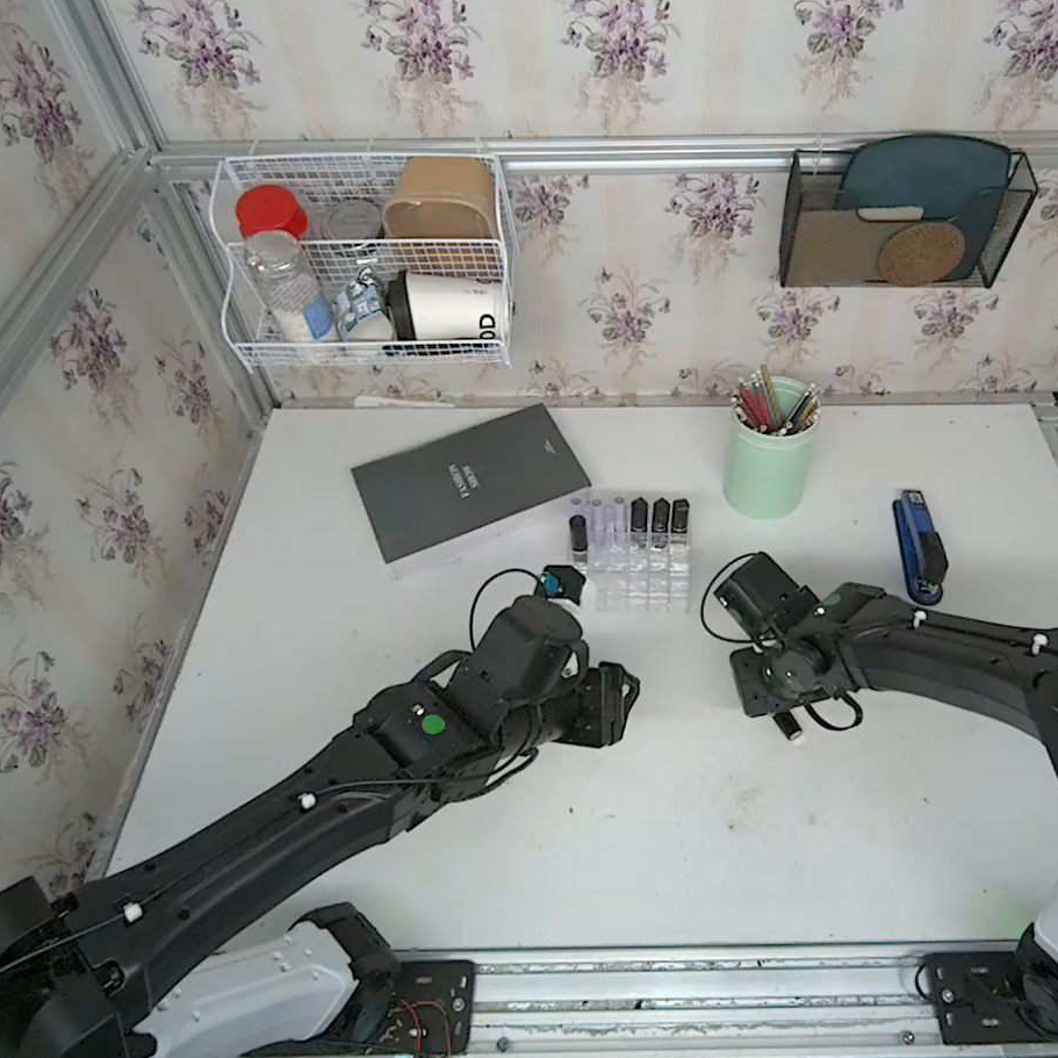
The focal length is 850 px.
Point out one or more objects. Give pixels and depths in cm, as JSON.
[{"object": "white black cylinder device", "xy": [422, 306], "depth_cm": 94.1}, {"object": "red lid jar", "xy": [259, 207], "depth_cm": 93.0}, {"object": "dark grey book", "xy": [423, 496], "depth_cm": 107.9}, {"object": "white wire basket", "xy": [386, 254], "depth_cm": 94.5}, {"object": "clear plastic bottle", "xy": [287, 293], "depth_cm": 92.9}, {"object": "round cork coaster", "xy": [912, 256], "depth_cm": 99.4}]
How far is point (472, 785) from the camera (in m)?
0.578
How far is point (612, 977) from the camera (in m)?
0.776
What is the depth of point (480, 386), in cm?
124.7
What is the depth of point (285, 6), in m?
0.863
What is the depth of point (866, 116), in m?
0.966
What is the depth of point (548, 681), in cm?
61.5
